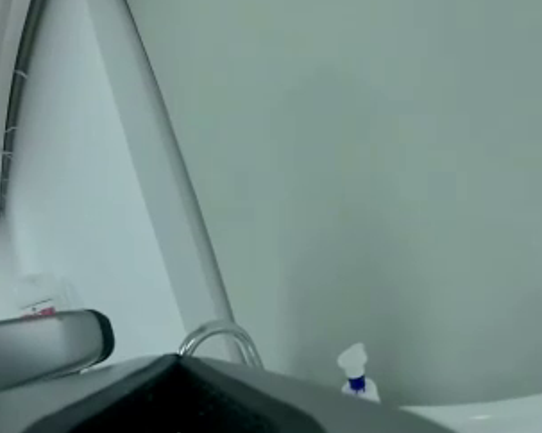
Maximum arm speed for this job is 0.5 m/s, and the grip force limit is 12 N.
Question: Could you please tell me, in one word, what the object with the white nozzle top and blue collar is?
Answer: Bottle

Question: How much distance separates the camera from the spot at pixel column 392, row 111?
Answer: It's about 17.6 in away.

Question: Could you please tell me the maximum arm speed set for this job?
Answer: 0.5 m/s

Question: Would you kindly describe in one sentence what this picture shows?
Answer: A dim, tilted view past grey and black equipment in the foreground shows a plain grey-green wall, a white panel on the left, a shiny metal loop and the top of a white bottle with a blue collar.

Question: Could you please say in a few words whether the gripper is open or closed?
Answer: Can't tell from this view

Question: Tell me if the bottle at column 356, row 374 is nearer to the camera than 10 in. Answer yes or no.
Answer: No

